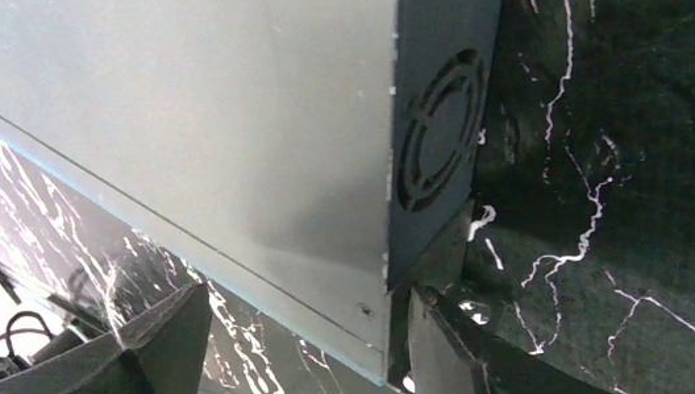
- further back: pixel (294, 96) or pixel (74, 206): pixel (74, 206)
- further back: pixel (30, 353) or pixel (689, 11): pixel (30, 353)
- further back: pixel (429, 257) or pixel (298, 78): pixel (429, 257)
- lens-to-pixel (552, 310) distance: 16.8 centimeters
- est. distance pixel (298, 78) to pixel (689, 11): 7.3 centimeters
